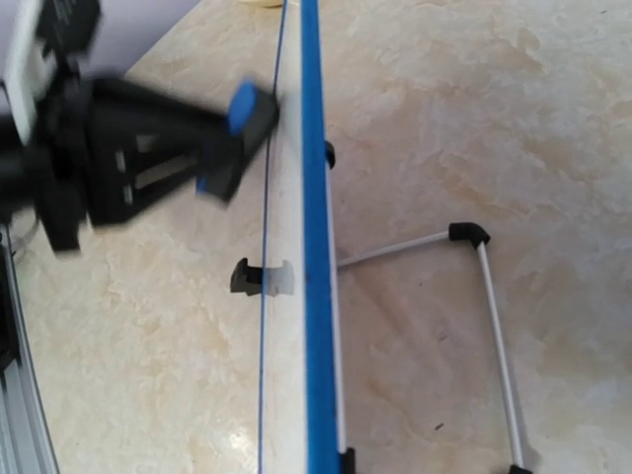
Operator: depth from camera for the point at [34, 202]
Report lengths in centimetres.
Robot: 21.9
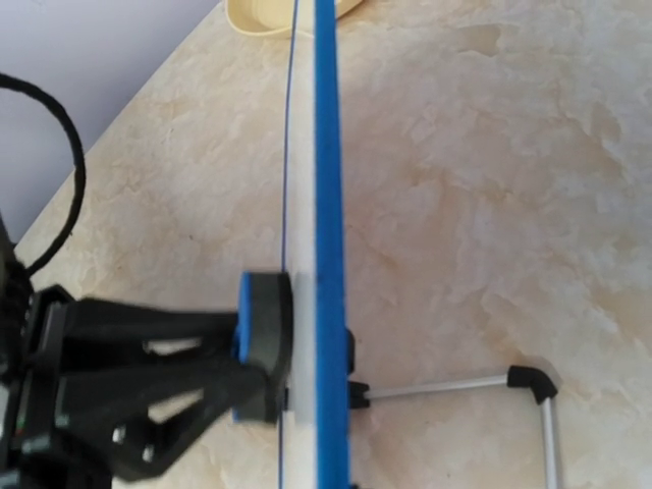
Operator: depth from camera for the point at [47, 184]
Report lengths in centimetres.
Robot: 63.2
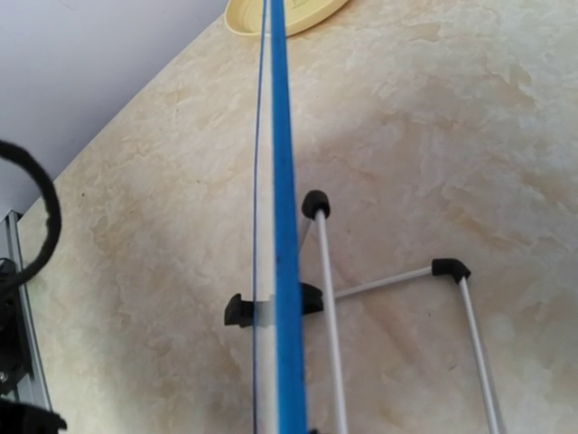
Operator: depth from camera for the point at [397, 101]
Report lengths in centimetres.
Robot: 38.1
